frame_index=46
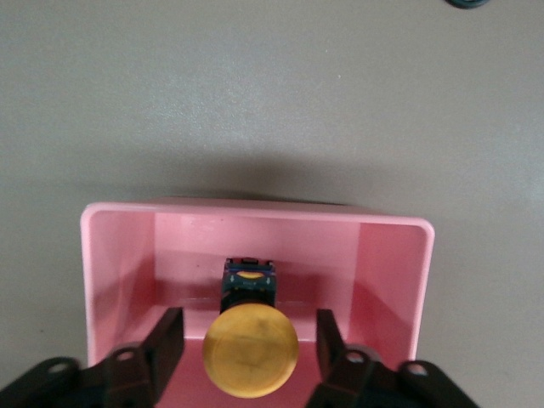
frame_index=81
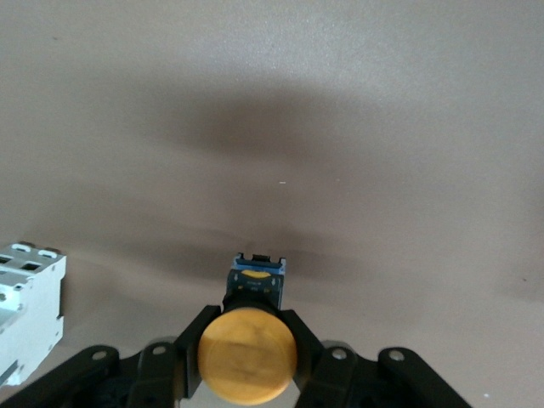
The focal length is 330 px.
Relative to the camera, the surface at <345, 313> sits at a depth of 23.4 centimeters.
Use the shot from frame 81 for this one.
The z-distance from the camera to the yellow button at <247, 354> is 12.8 centimeters.
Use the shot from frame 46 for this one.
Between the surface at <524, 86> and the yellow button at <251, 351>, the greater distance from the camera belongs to the surface at <524, 86>.
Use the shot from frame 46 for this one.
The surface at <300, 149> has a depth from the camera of 20.0 centimeters.
